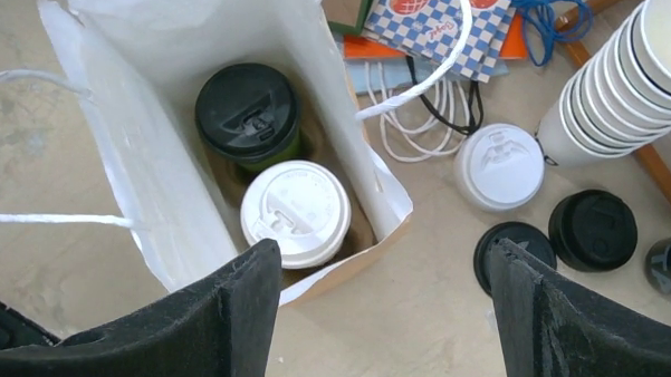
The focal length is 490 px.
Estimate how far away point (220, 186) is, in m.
0.464
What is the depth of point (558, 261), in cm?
53.3
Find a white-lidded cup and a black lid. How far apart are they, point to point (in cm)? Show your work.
White-lidded cup: at (294, 204), depth ≈ 39.6 cm
Black lid: at (593, 230), depth ≈ 50.2 cm
Difference in the image plane ≈ 29.0 cm
Depth difference = 50.2 - 39.6 = 10.6 cm
Distance = sqrt(difference in the image plane^2 + depth difference^2) = sqrt(29.0^2 + 10.6^2) = 30.9 cm
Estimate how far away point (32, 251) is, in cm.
49.4
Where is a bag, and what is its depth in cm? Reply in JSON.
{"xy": [192, 3], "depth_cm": 32.4}
